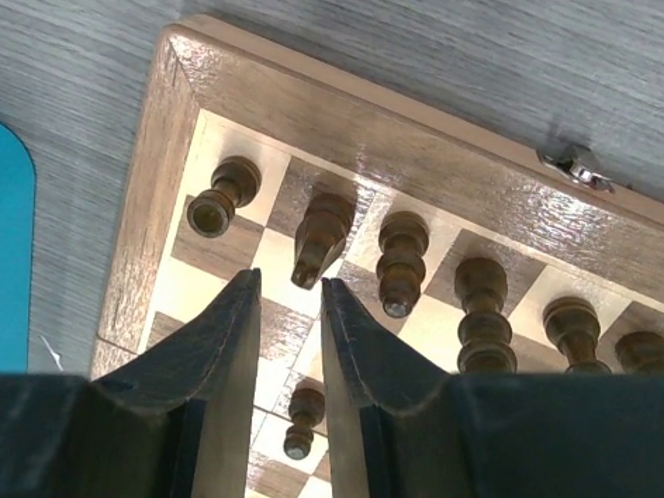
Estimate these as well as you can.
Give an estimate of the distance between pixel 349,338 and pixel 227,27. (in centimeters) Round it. Just about 13 cm.
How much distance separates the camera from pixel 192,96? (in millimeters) That's 176 mm.
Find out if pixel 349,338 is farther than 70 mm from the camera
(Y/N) Y
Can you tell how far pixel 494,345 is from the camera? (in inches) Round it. 6 in.
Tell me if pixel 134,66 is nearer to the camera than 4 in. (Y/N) N
